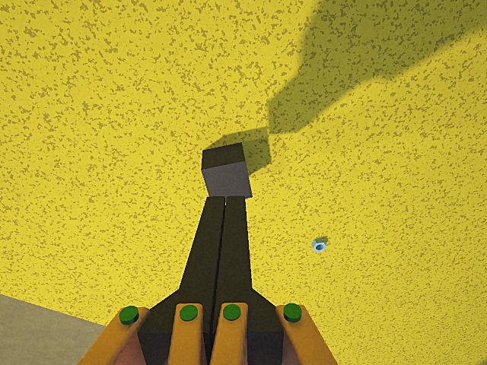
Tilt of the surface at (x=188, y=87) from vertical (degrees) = 90°
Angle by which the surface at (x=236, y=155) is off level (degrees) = 90°
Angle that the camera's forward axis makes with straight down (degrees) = 32°
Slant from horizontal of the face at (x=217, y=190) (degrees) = 0°
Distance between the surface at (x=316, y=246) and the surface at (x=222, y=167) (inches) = 4.5 inches
